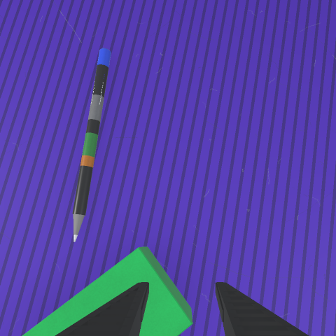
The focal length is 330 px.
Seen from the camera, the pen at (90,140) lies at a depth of 24.1 cm.
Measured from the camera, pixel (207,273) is 22.5 cm away.
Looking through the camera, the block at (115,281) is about 18.2 cm away.
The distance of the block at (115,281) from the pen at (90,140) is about 10.5 cm.
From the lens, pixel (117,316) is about 11.9 cm away.
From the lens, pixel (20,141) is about 25.3 cm away.
